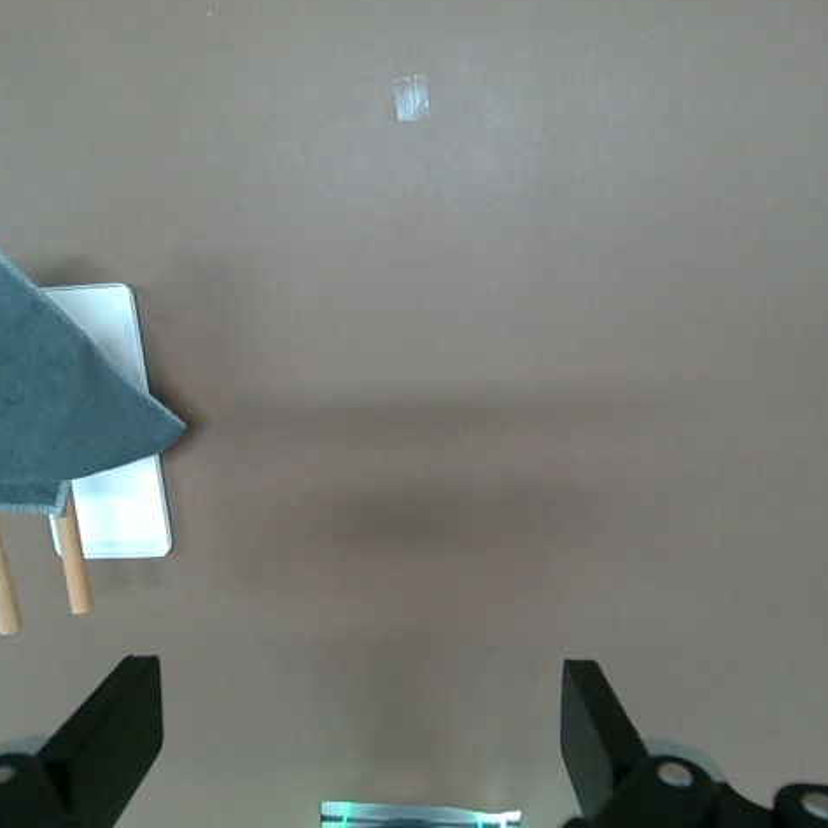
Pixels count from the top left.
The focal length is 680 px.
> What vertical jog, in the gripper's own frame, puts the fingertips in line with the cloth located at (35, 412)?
3.9cm up
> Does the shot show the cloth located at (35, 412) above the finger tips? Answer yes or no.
yes
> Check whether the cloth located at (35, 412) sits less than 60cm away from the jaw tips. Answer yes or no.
yes
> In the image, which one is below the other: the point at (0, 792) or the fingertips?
the point at (0, 792)
